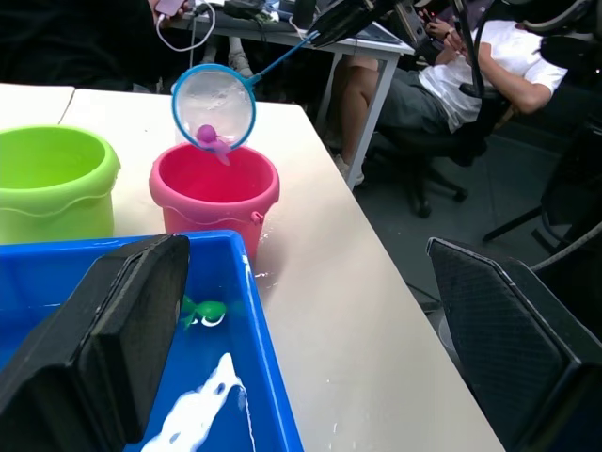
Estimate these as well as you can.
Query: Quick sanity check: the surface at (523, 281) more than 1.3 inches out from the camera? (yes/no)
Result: yes
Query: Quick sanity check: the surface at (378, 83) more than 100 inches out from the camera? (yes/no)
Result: no
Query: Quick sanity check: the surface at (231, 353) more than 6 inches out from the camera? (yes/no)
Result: yes
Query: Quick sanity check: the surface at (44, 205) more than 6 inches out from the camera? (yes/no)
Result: yes
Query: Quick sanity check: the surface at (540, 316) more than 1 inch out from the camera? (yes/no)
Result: yes
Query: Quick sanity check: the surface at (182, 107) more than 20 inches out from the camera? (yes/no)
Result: no
